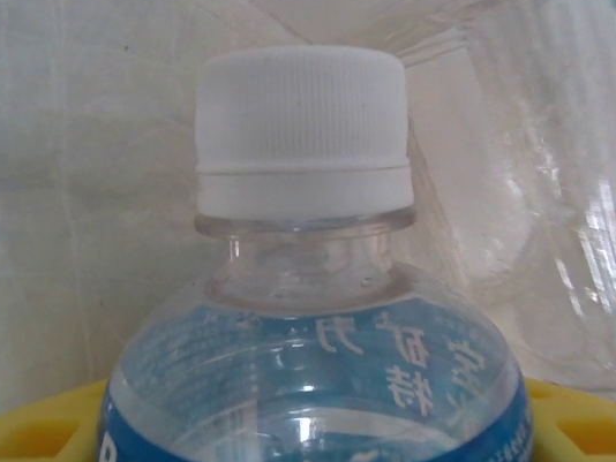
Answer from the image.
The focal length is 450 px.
viewer distance to the white cap located at (299, 130): 0.067 metres
viewer distance to the spot at (331, 264): 0.073 metres
viewer distance to the spot at (224, 202): 0.074 metres
viewer distance to the spot at (65, 159): 0.091 metres
viewer distance to the spot at (20, 194): 0.088 metres
